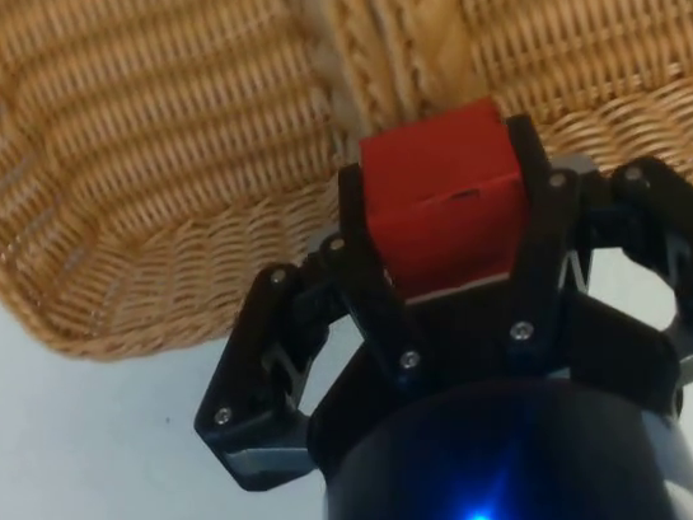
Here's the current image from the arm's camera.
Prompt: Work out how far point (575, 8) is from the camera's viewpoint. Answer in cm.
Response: Approximately 32.2 centimeters.

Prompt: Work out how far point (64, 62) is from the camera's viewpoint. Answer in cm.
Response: Approximately 34.6 centimeters.

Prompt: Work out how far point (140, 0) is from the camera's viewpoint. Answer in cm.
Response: Approximately 32.9 centimeters.

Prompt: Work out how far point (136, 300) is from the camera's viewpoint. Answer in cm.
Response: Approximately 37.9 centimeters.

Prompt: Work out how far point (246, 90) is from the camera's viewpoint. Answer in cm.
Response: Approximately 34.9 centimeters.

